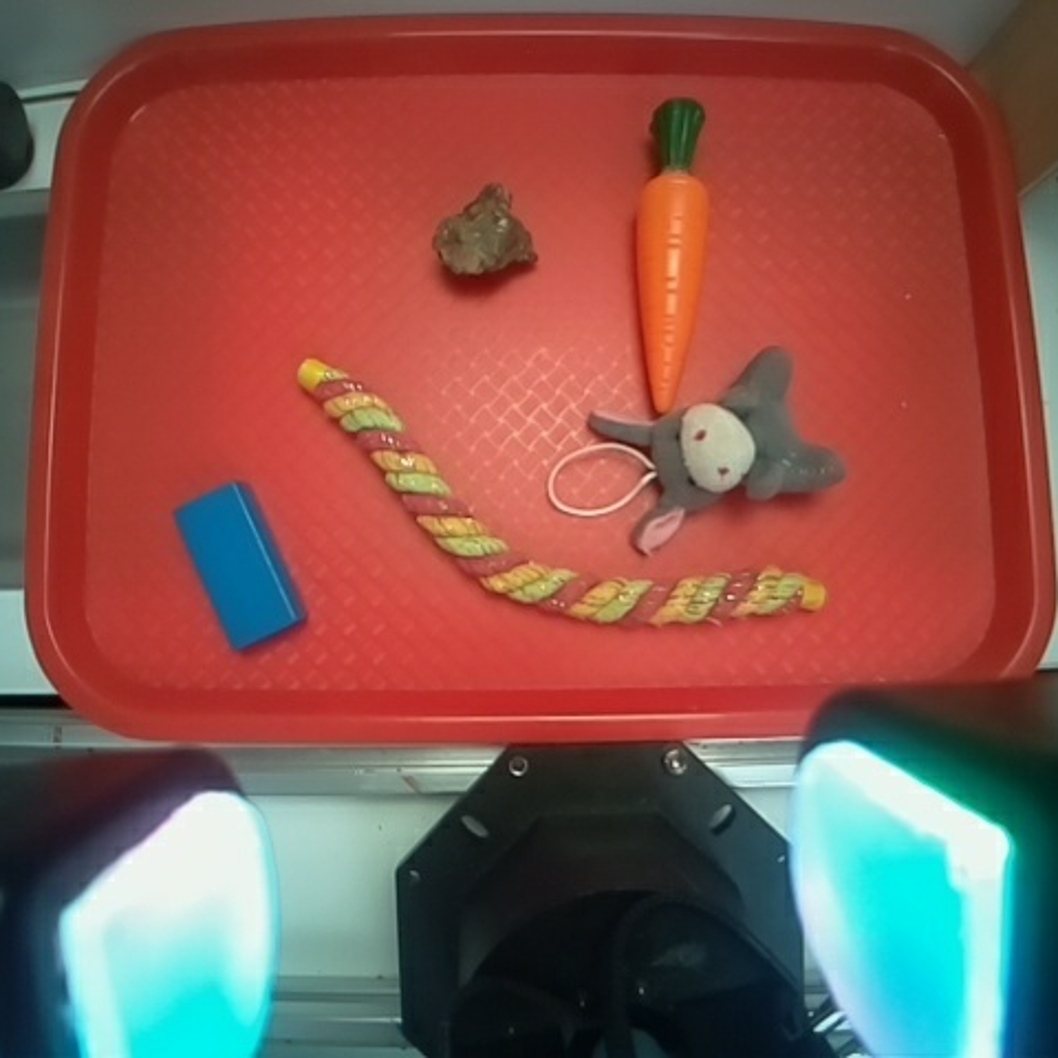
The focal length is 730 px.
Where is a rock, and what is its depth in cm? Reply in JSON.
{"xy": [483, 232], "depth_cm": 27.7}
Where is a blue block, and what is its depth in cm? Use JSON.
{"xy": [239, 565], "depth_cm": 28.1}
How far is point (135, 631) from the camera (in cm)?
28.8
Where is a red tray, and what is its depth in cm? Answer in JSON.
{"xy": [530, 662], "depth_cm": 28.8}
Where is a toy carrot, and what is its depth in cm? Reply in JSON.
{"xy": [673, 243], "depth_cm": 27.9}
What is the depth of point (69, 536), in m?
0.285
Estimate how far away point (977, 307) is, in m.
0.306
